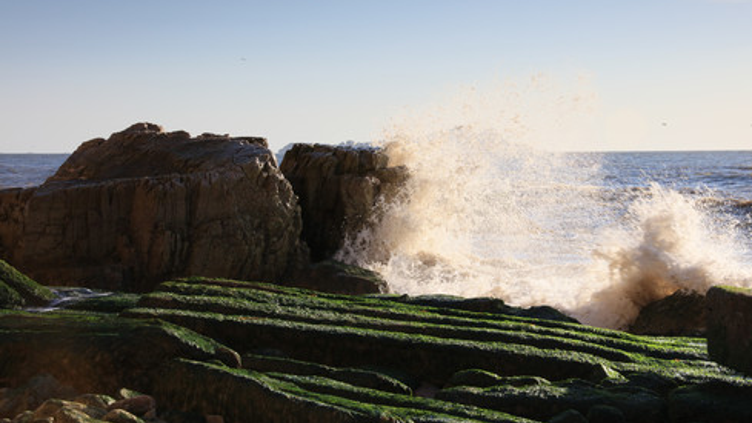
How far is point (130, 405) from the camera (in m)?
5.65
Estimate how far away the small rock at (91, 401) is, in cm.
555.9
